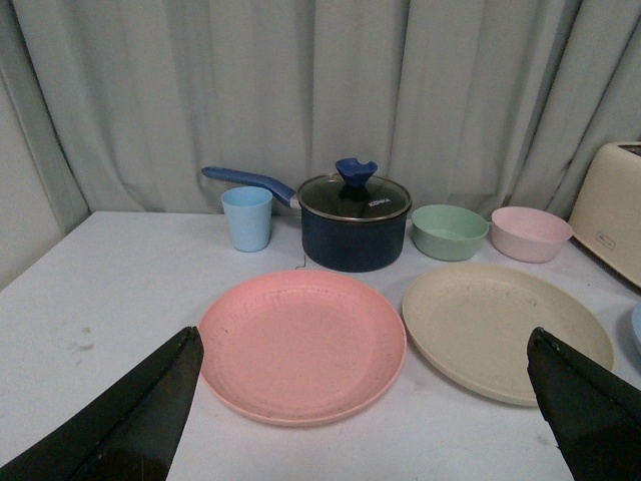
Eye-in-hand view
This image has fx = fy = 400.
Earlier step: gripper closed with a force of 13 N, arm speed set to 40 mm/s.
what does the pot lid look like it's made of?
Glass, with a metal rim
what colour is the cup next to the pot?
Light blue
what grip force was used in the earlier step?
The grip force was 13 N.
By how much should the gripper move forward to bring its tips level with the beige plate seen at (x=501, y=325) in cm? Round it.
29
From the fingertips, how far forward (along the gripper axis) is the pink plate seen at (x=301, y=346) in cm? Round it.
26
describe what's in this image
A white table with two plates, a lidded pot, a cup, small bowls and part of a toaster, in front of a grey curtain, with dark gripper fingers at the lower edges.
